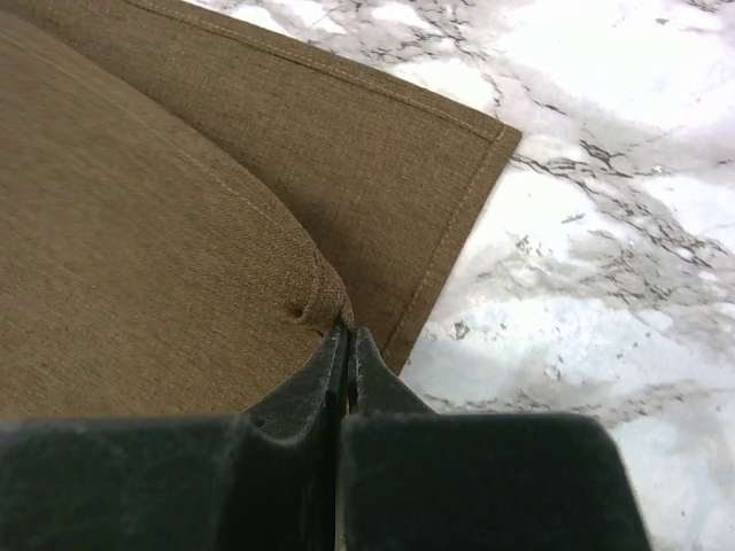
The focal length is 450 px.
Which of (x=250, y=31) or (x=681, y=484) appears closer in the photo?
(x=681, y=484)

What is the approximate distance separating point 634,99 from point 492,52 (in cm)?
6.2

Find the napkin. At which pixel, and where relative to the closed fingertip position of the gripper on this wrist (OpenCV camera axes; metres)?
[172,230], offset (-0.084, -0.042, 0.054)

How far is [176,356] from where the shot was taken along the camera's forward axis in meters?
0.202

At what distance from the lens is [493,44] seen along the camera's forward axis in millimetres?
189

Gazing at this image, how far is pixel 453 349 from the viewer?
0.189m

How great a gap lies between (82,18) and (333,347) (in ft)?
0.677

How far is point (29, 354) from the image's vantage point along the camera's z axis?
21.0 centimetres

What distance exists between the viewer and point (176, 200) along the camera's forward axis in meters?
0.203

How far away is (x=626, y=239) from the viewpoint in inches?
7.19

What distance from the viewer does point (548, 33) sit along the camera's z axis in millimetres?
187

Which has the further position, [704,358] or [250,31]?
[250,31]

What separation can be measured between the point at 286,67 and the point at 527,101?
106 millimetres

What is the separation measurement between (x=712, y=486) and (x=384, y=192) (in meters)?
0.178

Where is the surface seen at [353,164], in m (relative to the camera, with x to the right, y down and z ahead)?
(-0.008, -0.049, 0.195)

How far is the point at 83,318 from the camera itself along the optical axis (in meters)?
0.208

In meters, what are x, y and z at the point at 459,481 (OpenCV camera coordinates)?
(0.006, 0.014, 0.030)
